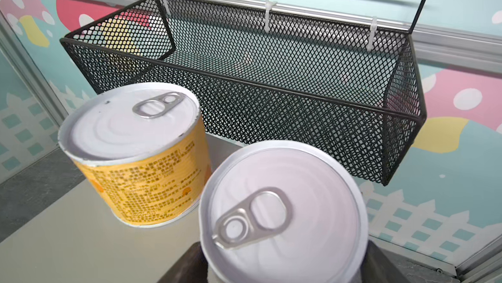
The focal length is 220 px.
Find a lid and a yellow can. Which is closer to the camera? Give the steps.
Lid: at (283, 218), depth ≈ 9.0 cm
Yellow can: at (131, 138), depth ≈ 12.2 cm
Compare the depths: 9.0 < 12.2
Closer: lid
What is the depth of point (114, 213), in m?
0.15
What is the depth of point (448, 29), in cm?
26.2
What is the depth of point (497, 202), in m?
0.38
